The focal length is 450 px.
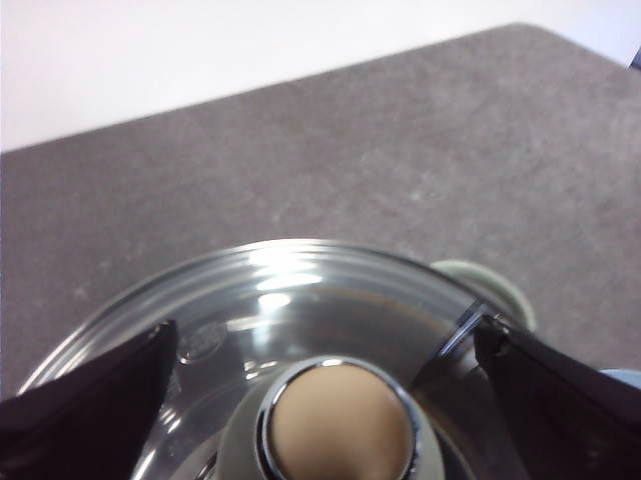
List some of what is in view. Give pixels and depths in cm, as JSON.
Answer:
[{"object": "knob", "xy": [340, 425], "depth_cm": 13.1}]

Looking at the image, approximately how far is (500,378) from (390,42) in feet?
2.31

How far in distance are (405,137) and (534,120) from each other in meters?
0.19

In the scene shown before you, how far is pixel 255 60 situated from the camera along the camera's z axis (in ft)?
2.00

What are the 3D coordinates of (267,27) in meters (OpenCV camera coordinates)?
(-0.077, -0.276, 0.589)

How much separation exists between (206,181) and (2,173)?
216 mm

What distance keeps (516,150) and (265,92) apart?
1.108ft

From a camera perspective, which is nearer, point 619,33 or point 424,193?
point 424,193

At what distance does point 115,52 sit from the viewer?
0.51 metres

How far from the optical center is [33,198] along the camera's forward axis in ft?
1.51

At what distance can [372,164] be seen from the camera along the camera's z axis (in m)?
0.53

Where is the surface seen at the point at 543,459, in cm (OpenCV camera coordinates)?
(4.8, 4.9, 10.1)

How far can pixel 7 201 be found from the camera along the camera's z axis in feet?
1.49

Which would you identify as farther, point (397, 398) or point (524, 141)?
point (524, 141)

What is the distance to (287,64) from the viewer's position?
0.64 metres

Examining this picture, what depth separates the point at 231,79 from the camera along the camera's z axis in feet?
2.00

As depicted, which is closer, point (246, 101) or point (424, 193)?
point (424, 193)

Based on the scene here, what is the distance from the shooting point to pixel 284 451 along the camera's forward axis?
126mm
